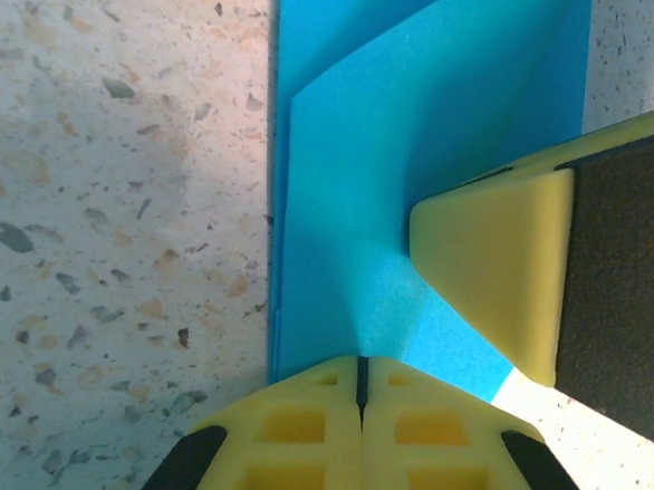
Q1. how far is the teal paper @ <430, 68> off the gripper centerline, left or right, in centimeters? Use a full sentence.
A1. The lateral move that lines the hand up with the teal paper @ <430, 68> is 1.5 cm to the right.

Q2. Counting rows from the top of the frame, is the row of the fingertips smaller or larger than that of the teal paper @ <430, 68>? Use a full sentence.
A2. The row number is larger for the fingertips.

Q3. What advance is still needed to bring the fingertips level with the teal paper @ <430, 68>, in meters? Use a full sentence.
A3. Looking down the gripper's axis, the fingertips are behind the teal paper @ <430, 68> by 0.041 m.

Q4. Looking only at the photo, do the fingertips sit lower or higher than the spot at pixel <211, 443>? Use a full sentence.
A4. The fingertips are higher in the photo.

